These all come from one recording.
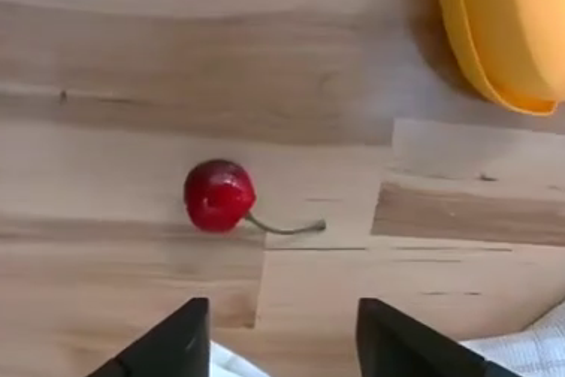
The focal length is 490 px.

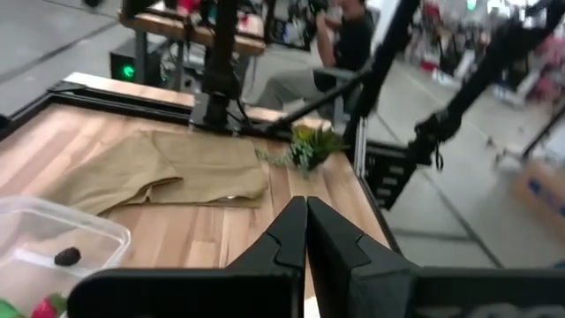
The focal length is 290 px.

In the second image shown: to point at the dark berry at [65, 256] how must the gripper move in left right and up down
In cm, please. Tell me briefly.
Roughly 29.0 cm left and 18.1 cm down.
